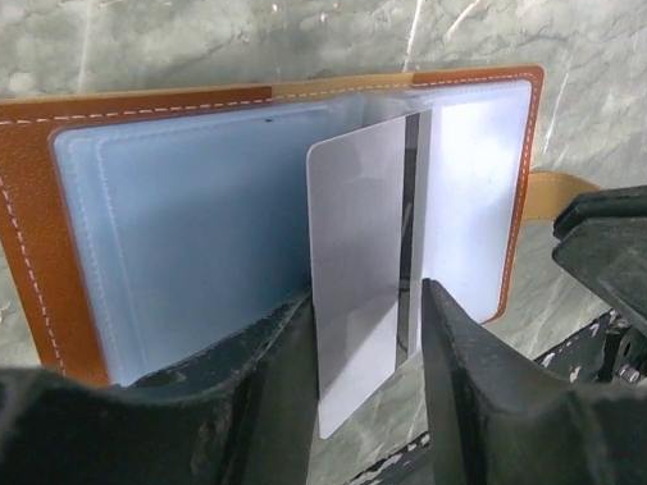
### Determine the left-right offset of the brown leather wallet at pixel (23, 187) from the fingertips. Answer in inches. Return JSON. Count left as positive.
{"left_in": 2.9}

